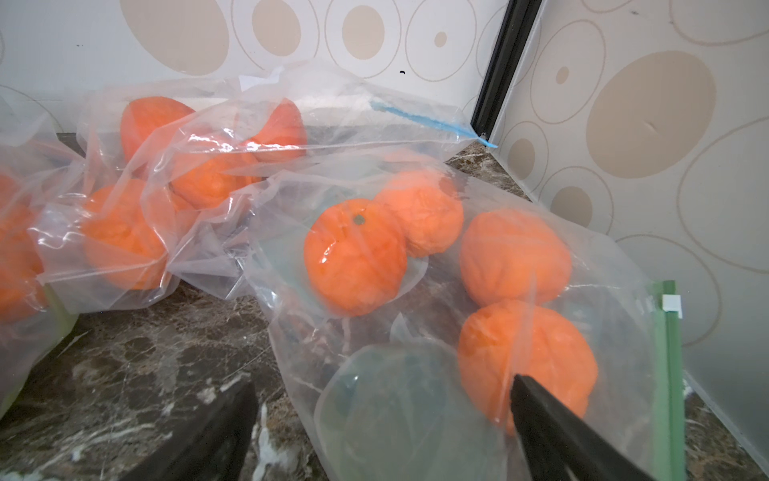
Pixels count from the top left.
The sideways correction needed to align the end effector with the orange at (356, 241) is 1.7 cm left.
The approach-axis offset between the TCP and the bag at (383, 279) is 7.3 cm.
In the gripper's camera frame, the direction toward the orange at (356, 241) is up.
